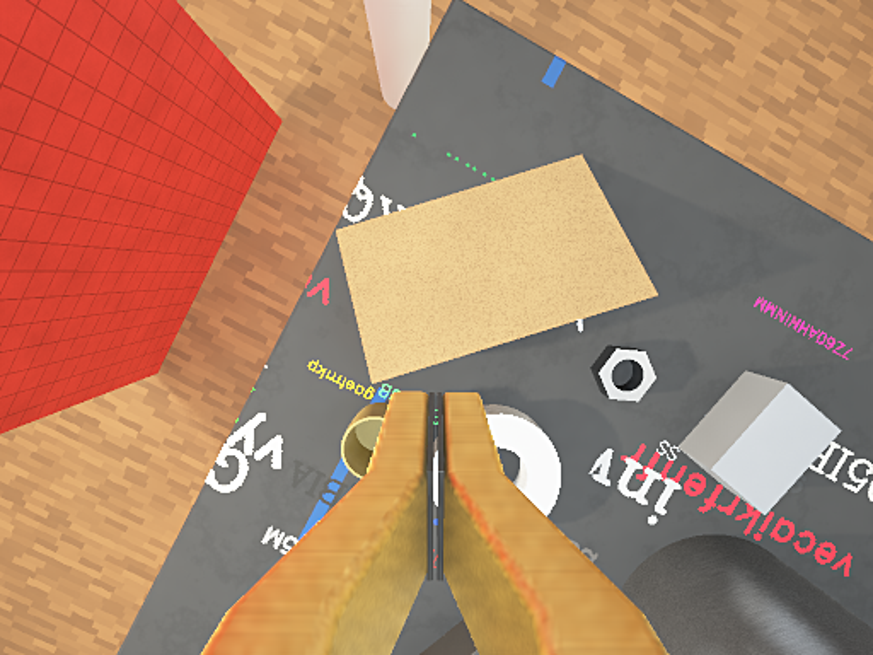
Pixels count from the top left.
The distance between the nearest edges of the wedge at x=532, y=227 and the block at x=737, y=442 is 81 millimetres.
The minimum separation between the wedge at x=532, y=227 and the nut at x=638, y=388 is 26 millimetres.
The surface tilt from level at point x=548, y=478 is 0 deg.
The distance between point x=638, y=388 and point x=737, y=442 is 50 millimetres.
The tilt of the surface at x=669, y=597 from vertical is 1 deg.
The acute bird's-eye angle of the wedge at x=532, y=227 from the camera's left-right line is 17 deg.
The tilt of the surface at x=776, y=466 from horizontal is 0 deg.
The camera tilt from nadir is 6 deg.
